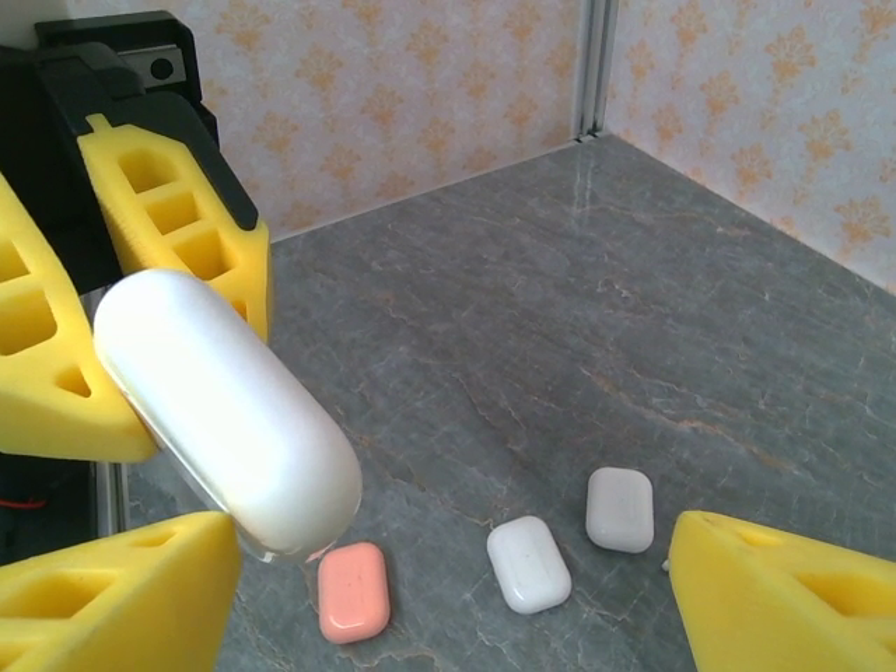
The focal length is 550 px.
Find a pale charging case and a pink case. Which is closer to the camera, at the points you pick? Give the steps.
Pale charging case: at (256, 447), depth ≈ 8.7 cm
Pink case: at (353, 587), depth ≈ 35.2 cm
Compare the depths: 8.7 < 35.2
Closer: pale charging case
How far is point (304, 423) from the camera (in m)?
0.09
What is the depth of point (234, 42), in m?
0.60
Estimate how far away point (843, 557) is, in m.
0.07
